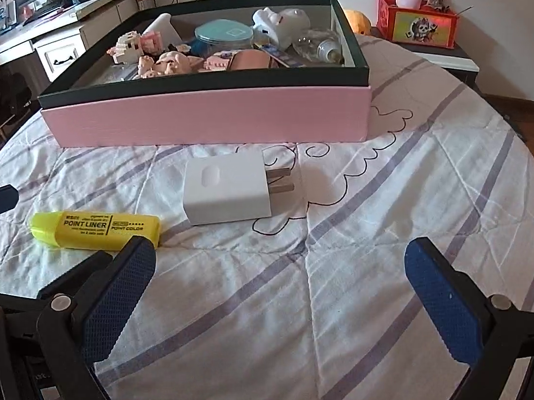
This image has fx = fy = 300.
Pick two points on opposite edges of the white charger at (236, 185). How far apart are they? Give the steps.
Real size ~ 4.0 cm
Opposite edges: (233, 153), (241, 219)
Size in the image = sqrt((241 - 233)**2 + (219 - 153)**2) = 66 px
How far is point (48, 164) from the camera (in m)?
0.21
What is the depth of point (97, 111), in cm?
20.0
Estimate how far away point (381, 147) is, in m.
0.20
